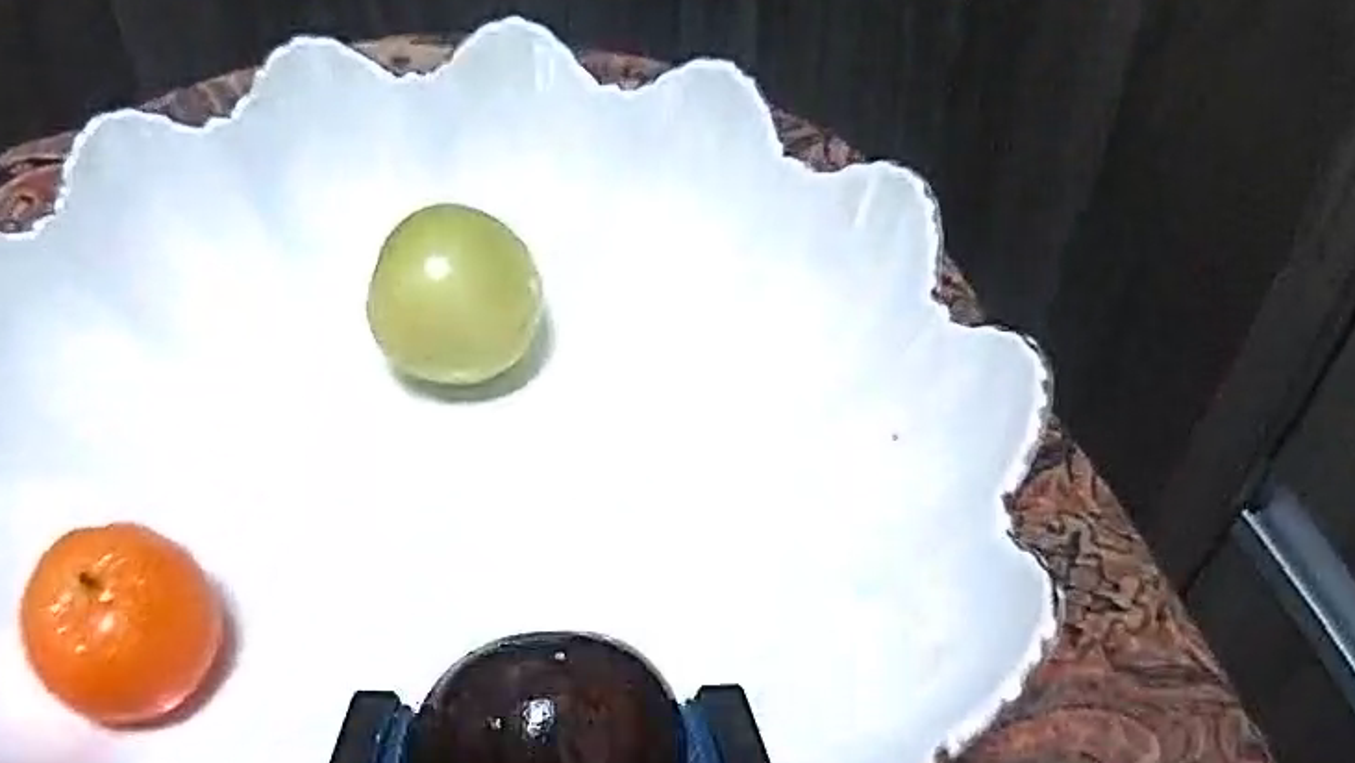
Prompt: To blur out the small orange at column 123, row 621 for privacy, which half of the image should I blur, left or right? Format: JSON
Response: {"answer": "left"}

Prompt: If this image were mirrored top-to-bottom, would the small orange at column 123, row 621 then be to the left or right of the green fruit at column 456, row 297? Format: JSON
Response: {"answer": "left"}

